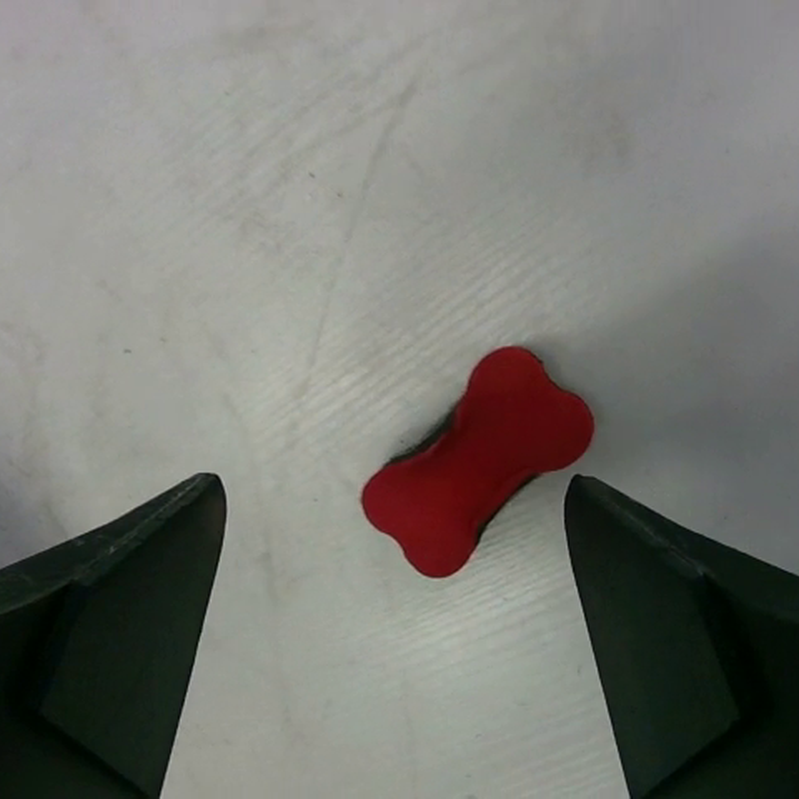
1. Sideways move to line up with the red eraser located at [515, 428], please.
3.7cm to the right.
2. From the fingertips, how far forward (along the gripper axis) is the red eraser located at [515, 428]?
3.2cm.
